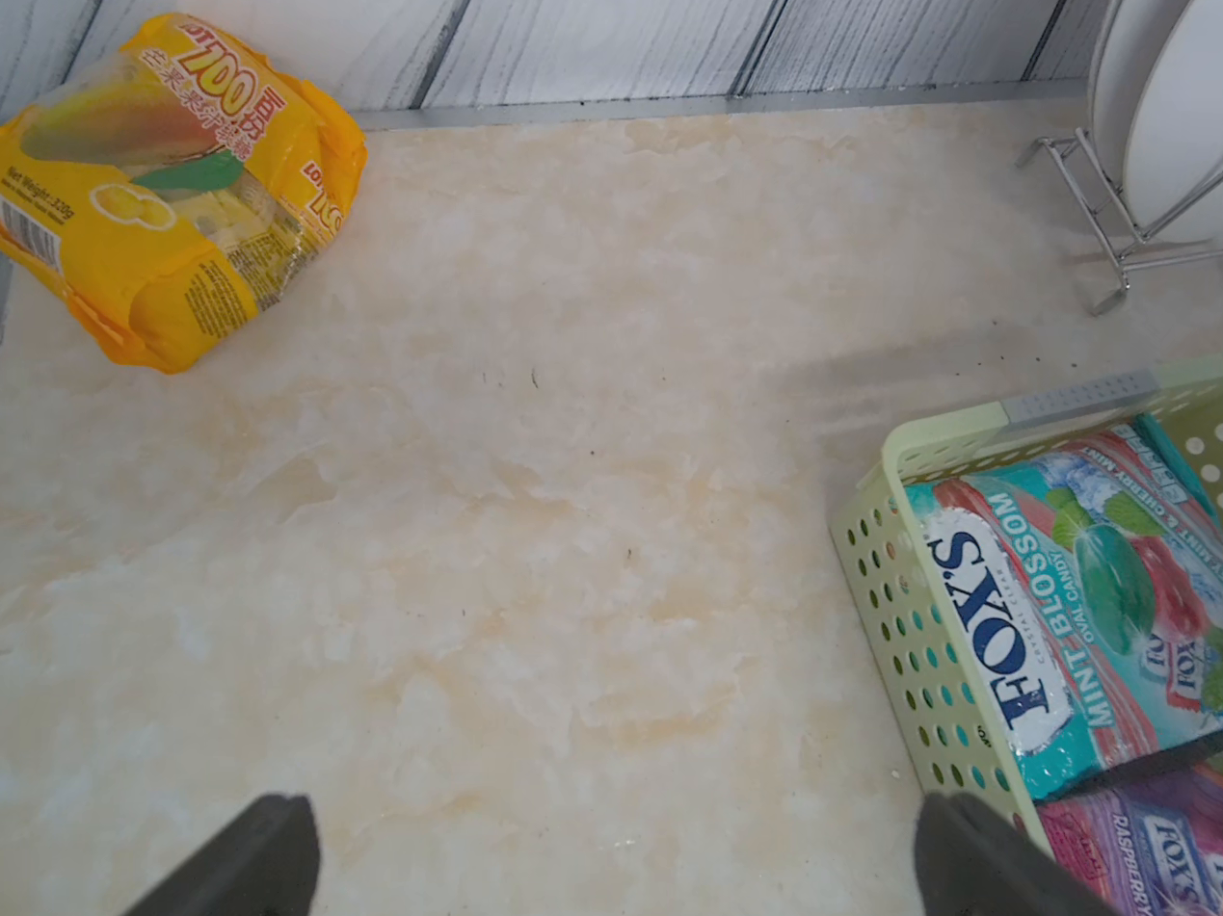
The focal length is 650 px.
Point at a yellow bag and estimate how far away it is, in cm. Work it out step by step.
Pixel: (172, 176)
Endpoints: (55, 292), (270, 65)
Size in the image = sqrt((270 - 55)^2 + (292 - 65)^2) = 313 px
Actual size ≈ 15.3 cm
Distance = focal length * actual size / size in the image = 650 * 15.3 / 313 = 31.8 cm
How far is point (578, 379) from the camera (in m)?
0.366
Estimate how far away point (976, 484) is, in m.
0.300
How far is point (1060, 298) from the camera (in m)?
0.418
